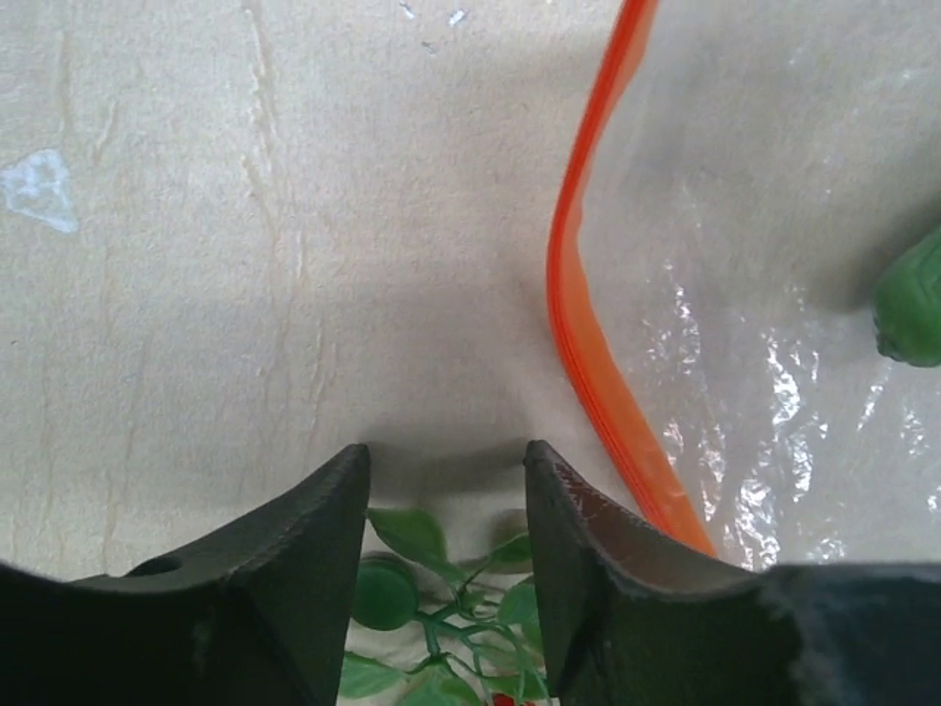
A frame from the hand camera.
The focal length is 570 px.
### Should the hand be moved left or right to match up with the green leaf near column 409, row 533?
left

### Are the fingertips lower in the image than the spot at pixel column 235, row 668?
no

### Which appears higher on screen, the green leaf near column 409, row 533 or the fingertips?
the fingertips

